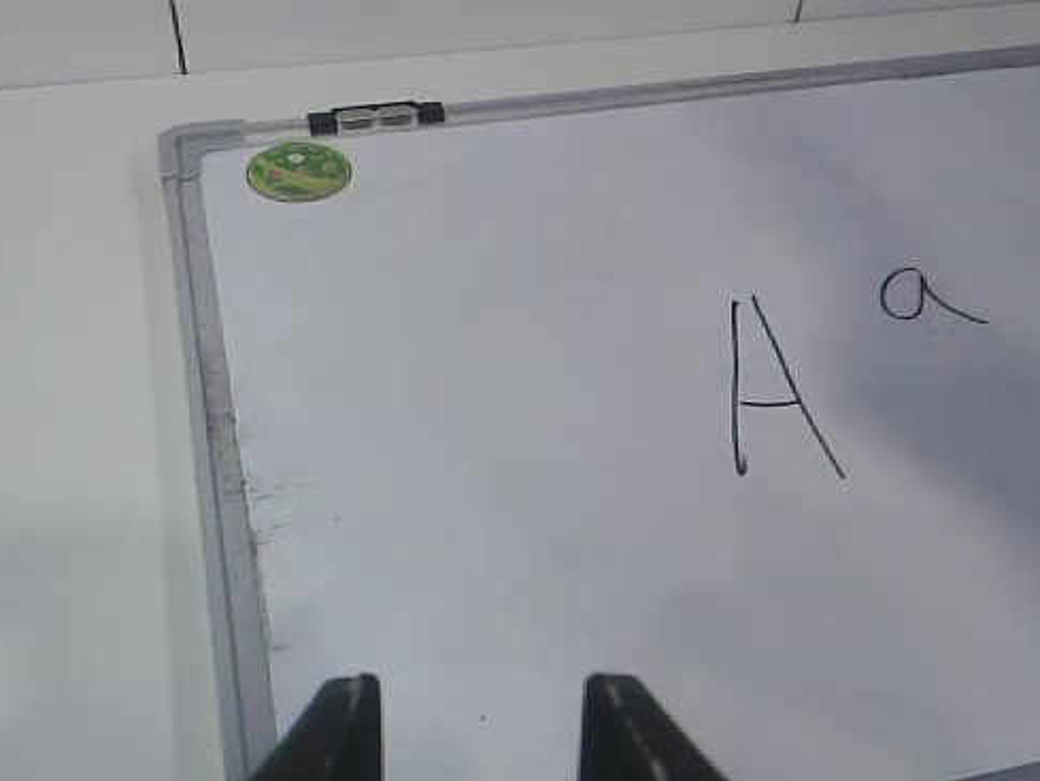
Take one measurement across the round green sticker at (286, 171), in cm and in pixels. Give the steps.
True size ≈ 5.3 cm
Opposite edges: (247, 171), (349, 171)
Apparent size = 349 - 247 = 102 px
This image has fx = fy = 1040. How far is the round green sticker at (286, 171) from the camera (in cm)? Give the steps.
Distance from the camera = focal length · true size / apparent size = 1040 · 5.3 / 102 = 54.0 cm
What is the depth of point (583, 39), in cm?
65.7
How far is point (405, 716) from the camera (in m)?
0.35
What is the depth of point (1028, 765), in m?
0.34
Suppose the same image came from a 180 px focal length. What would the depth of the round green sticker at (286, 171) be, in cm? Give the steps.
Distance from the camera = focal length · true size / apparent size = 180 · 5.3 / 102 = 9.4 cm
